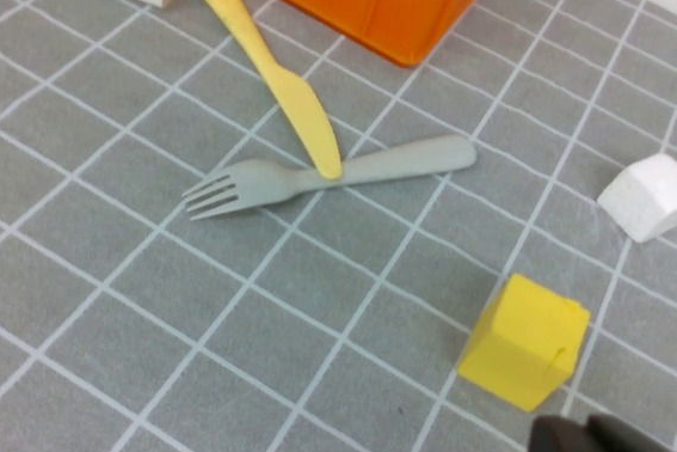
Question: What would you say the width of the yellow cube is, in millimeters? Reply in plain English.
Answer: Approximately 43 mm.

Question: The yellow cube — depth, in millimeters? Reply in plain English.
Answer: Roughly 283 mm.

